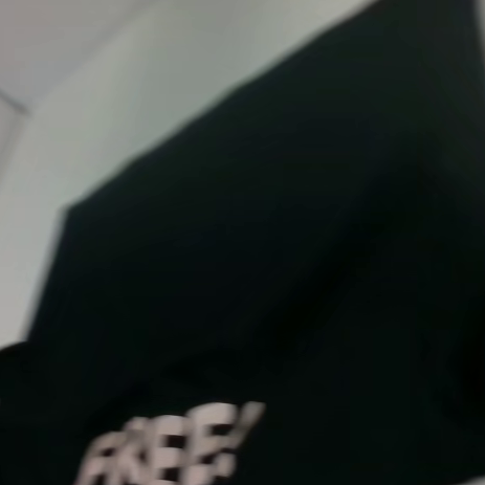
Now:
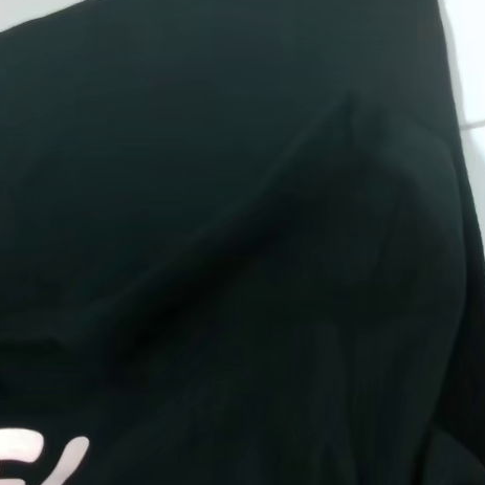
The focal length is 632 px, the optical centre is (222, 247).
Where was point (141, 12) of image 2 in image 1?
[244, 91]
